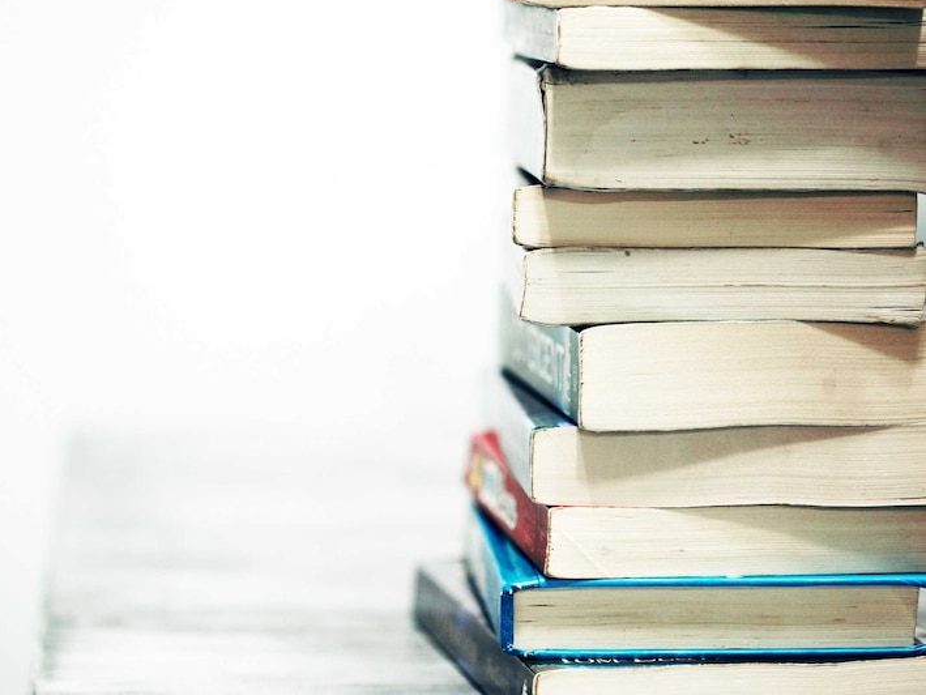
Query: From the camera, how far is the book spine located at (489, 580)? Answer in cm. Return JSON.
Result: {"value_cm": 60.5}
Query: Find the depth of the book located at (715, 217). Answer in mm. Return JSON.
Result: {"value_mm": 562}
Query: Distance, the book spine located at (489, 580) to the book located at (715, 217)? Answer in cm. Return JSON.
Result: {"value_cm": 12.3}
